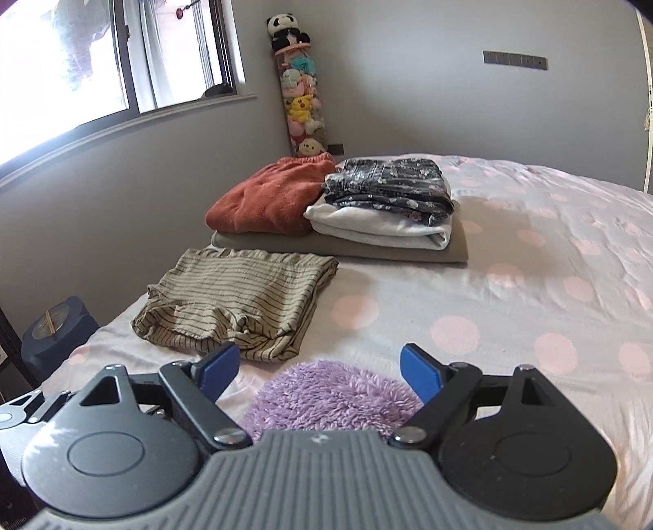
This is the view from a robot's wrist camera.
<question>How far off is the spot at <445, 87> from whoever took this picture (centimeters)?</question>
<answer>Around 152.4 cm.</answer>
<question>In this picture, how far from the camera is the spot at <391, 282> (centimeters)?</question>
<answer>49.7 cm.</answer>
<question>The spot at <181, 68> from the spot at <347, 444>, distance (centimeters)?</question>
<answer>That's roughly 303.8 cm.</answer>
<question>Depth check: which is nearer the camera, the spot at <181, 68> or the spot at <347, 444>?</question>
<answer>It's the spot at <347, 444>.</answer>
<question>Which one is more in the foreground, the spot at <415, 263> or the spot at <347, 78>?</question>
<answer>It's the spot at <415, 263>.</answer>
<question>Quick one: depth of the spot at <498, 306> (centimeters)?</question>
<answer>I'd estimate 41.0 cm.</answer>
